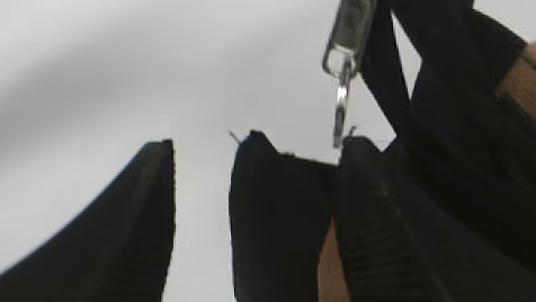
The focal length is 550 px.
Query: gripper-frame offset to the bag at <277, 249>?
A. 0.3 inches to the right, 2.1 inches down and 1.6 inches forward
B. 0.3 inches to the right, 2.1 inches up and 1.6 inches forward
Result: A
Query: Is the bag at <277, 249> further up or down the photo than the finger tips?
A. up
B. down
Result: B
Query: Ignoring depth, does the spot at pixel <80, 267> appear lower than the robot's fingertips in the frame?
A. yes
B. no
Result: A
